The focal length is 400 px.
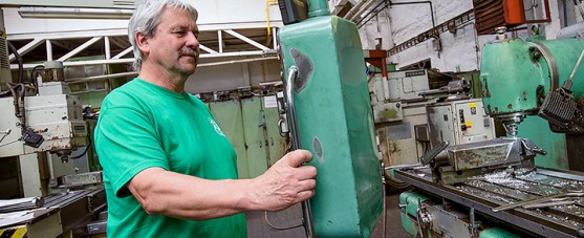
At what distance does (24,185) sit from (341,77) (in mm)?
3082

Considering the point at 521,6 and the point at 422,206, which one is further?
the point at 521,6

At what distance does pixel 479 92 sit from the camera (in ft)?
12.7

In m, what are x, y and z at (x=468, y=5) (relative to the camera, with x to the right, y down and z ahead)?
(1.70, -1.10, 3.81)

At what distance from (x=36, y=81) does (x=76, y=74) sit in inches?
111

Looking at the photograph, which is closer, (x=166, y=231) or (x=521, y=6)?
(x=166, y=231)

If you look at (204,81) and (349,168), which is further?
(204,81)

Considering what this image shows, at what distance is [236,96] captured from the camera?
5.28 m

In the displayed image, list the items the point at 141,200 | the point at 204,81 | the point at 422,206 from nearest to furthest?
the point at 141,200 < the point at 422,206 < the point at 204,81

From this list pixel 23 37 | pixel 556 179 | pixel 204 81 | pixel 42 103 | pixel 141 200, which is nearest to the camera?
pixel 141 200

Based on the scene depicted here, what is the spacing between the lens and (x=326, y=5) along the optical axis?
0.86 m

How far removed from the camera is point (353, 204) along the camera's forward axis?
30.1 inches

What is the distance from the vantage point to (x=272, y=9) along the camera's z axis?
208 inches

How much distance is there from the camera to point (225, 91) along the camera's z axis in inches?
211

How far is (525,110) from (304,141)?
0.95m

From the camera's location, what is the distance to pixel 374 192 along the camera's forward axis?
851mm

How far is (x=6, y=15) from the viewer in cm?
496

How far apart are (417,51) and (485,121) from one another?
71.2 inches

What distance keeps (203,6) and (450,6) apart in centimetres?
300

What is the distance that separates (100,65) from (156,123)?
5.24 metres

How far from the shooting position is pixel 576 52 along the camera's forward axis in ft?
4.39

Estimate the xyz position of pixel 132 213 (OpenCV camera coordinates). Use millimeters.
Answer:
(-344, 204, 897)

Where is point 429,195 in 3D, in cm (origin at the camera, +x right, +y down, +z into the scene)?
(56, 31, 161)
